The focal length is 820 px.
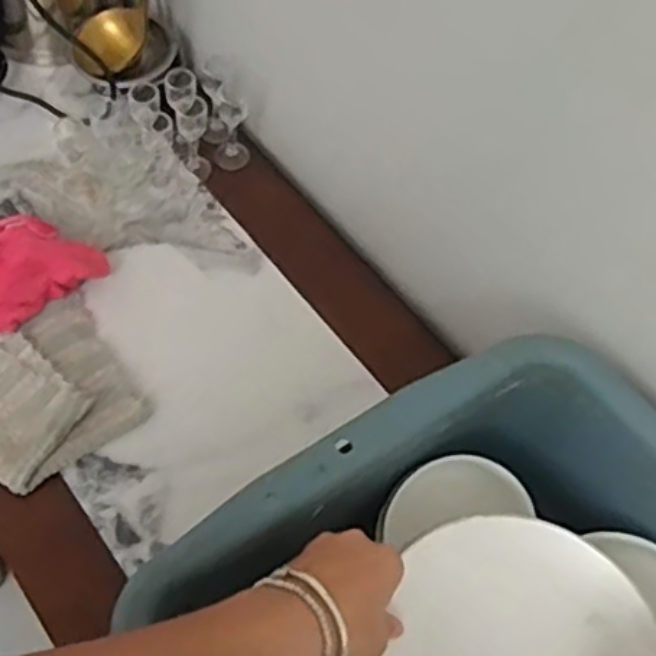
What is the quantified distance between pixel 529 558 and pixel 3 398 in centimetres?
42.7

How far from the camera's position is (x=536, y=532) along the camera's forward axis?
0.540 meters

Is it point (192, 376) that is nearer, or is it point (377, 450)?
point (377, 450)

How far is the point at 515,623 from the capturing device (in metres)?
0.521

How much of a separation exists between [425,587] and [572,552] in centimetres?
9.7

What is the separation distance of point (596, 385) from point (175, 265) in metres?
0.397

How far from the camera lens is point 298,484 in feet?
1.662

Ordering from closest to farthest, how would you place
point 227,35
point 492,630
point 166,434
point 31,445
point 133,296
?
point 492,630
point 31,445
point 166,434
point 133,296
point 227,35

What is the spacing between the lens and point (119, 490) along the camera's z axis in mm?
646

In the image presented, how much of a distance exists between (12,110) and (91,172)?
5.00 inches

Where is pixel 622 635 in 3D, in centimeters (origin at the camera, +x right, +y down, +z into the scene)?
(18.2, 19.3, 51.8)

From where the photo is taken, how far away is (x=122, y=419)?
67.4cm

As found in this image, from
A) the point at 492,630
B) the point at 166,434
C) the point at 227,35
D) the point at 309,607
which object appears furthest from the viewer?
the point at 227,35

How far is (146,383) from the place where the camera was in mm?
715

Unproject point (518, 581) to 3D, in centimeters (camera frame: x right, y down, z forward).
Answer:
(12.1, 16.4, 52.9)

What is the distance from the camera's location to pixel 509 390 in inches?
24.04

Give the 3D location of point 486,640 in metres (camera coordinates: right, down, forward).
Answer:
(0.100, 0.200, 0.517)

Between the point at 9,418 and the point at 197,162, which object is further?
the point at 197,162

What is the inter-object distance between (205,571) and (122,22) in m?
0.639

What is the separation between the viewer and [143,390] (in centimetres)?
69.5

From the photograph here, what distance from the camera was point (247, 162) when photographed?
0.876m

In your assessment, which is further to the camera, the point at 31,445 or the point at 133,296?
the point at 133,296

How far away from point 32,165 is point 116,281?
0.180m
